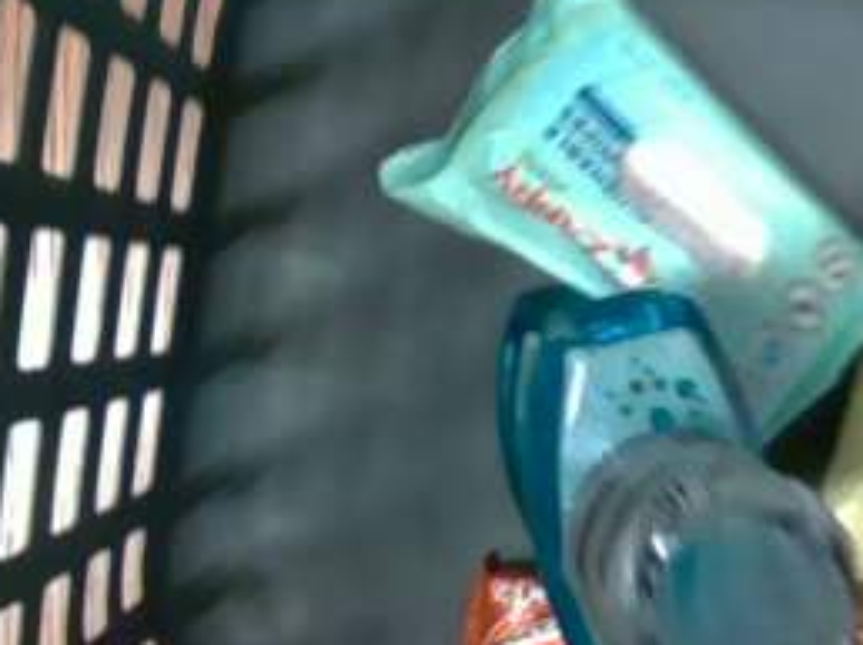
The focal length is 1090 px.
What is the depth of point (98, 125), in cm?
20.9
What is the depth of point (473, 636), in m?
0.291
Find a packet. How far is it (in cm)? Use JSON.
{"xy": [597, 165], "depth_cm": 26.1}
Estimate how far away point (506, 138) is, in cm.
25.8
